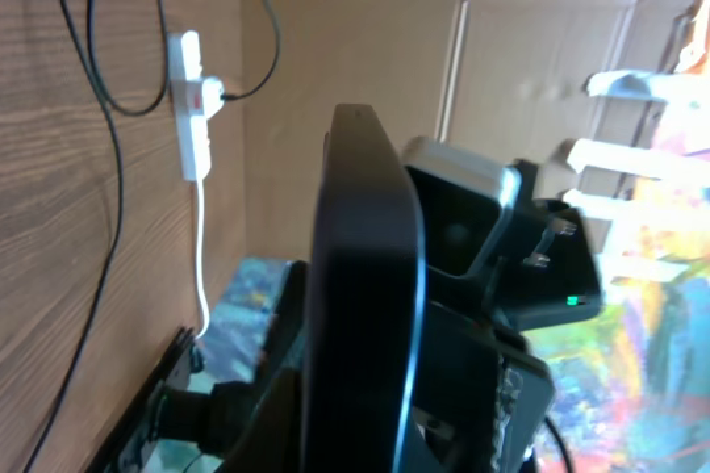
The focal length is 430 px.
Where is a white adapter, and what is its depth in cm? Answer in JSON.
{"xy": [197, 91], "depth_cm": 57.8}
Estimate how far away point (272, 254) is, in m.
1.103
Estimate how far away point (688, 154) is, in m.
0.896
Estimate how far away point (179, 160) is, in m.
0.632
